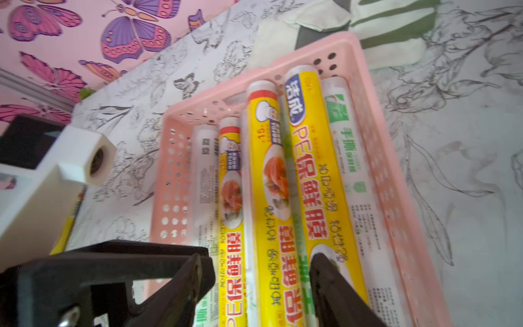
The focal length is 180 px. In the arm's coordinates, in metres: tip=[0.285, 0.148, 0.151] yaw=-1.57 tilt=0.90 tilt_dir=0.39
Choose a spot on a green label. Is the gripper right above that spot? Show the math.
Green label: at (335, 101)
Spot straight below the gripper: (294, 252)
Gap right in the picture ≈ 0.049 m
Gap up in the picture ≈ 0.139 m
Picture right, in the arm's axes = (cos(yaw), sin(yaw)) = (cos(-1.57), sin(-1.57)) = (0.001, -1.000)
Picture up, in the arm's axes = (-sin(yaw), cos(yaw)) = (1.000, 0.001)
Move = gap right * picture right + gap up * picture up = 0.049 * (0.001, -1.000) + 0.139 * (1.000, 0.001) = (0.139, -0.049) m
Target = tip + move = (0.285, 0.148) + (0.139, -0.049) = (0.424, 0.099) m
Distance to move = sqrt(0.139^2 + (-0.049)^2) = 0.147 m
Lined up (within 0.02 m)? 0.147 >= 0.02, so no
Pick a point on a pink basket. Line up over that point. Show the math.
Pink basket: at (222, 101)
Spot straight below the gripper: (294, 252)
Gap right in the picture ≈ -0.087 m
Gap up in the picture ≈ 0.169 m
Picture right, in the arm's axes = (cos(yaw), sin(yaw)) = (cos(-1.57), sin(-1.57)) = (0.001, -1.000)
Picture up, in the arm's axes = (-sin(yaw), cos(yaw)) = (1.000, 0.001)
Move = gap right * picture right + gap up * picture up = -0.087 * (0.001, -1.000) + 0.169 * (1.000, 0.001) = (0.169, 0.087) m
Target = tip + move = (0.285, 0.148) + (0.169, 0.087) = (0.454, 0.235) m
Distance to move = sqrt(0.169^2 + 0.087^2) = 0.190 m
Lined up before moving (within 0.02 m)? 0.190 >= 0.02, so no
